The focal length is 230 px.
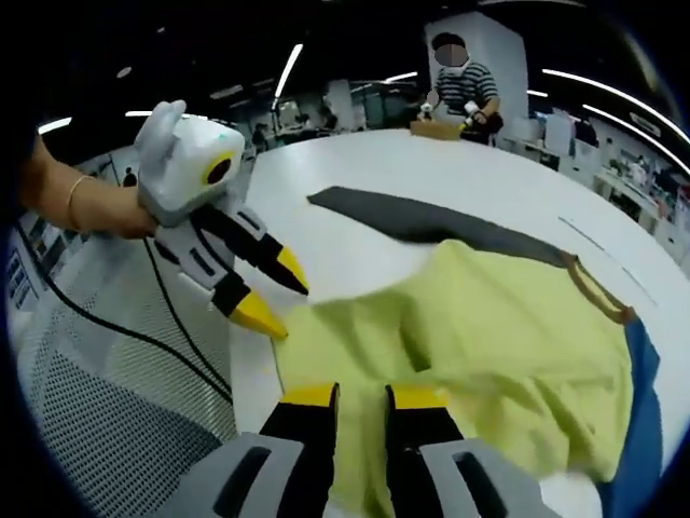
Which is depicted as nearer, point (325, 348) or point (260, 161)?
point (325, 348)

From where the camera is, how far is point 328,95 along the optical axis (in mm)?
3840

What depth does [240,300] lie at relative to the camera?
0.15 meters

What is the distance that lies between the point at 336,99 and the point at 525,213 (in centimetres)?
534.8

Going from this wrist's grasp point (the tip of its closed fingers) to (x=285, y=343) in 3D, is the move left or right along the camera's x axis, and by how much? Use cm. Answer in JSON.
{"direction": "left", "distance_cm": 7.0}

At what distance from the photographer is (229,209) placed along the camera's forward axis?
0.559 feet

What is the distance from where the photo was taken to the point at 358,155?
0.71 meters

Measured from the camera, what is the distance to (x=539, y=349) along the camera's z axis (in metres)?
0.14

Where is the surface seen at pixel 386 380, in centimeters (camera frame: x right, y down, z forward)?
(2.0, 6.8, 14.1)

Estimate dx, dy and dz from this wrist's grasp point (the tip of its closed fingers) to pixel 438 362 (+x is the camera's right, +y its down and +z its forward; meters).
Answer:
(0.042, -0.001, 0.009)

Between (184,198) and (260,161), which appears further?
(260,161)

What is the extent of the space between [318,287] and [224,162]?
14.7 cm

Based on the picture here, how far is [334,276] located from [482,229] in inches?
8.44

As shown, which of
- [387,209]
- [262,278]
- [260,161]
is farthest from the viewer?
[260,161]

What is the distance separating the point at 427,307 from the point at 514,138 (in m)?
2.69

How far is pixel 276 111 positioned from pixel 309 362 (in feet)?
17.92

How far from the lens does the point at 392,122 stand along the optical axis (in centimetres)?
435.9

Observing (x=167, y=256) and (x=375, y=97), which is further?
(x=375, y=97)

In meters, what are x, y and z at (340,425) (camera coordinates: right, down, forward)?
(-0.011, 0.094, 0.124)

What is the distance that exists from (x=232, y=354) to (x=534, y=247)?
37.2 cm

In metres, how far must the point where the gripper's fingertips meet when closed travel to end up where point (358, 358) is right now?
0.03

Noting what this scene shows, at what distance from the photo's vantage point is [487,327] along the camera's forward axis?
167 mm

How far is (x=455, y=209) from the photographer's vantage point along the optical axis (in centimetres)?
33.6

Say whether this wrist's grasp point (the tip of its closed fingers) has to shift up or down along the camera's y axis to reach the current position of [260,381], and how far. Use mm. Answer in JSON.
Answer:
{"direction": "down", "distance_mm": 24}

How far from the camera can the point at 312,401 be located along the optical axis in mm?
86

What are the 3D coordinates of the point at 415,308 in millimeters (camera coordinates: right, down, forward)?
(39, 20, 150)

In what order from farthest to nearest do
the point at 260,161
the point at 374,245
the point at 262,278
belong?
the point at 260,161 → the point at 374,245 → the point at 262,278
